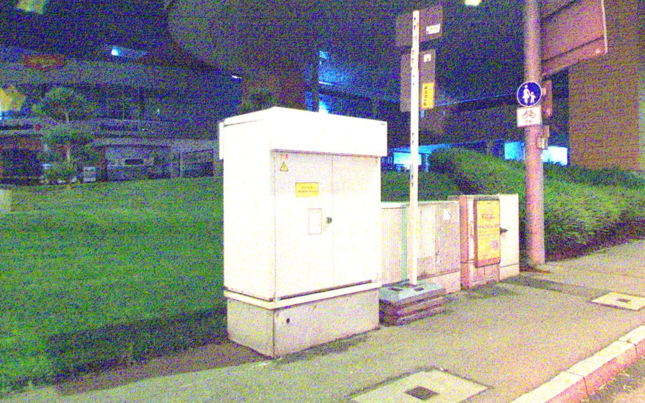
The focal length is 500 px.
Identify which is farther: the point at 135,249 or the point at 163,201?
the point at 163,201

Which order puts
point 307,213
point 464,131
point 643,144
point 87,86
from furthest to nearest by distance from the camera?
1. point 87,86
2. point 464,131
3. point 643,144
4. point 307,213

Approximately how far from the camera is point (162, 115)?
60.8m

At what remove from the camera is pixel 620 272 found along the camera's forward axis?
7.53 metres

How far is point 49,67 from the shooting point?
4715cm

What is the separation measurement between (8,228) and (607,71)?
26598 millimetres

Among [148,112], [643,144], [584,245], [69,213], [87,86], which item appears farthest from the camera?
[148,112]

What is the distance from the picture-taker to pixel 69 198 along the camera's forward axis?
34.9 ft

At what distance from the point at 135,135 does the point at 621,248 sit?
1832 inches

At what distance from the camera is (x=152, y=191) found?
37.6ft

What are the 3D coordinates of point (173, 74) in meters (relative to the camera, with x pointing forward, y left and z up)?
(50.38, 15.09, 12.49)

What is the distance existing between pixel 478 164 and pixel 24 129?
157 ft

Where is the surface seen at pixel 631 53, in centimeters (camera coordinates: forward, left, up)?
(2369, -1494, 690)

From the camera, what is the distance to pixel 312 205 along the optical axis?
4.16 meters

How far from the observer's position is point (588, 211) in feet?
31.1

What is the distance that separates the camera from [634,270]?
760 cm

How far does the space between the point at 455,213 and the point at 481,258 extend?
0.81m

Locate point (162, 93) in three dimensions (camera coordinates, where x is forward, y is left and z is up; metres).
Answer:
(59.94, 19.33, 12.58)

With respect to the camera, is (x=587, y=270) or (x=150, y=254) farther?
(x=587, y=270)

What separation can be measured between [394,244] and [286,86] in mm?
41373

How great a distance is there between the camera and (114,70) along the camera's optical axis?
48.1 m

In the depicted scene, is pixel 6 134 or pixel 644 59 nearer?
pixel 644 59

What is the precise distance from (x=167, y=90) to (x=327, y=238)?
167 feet
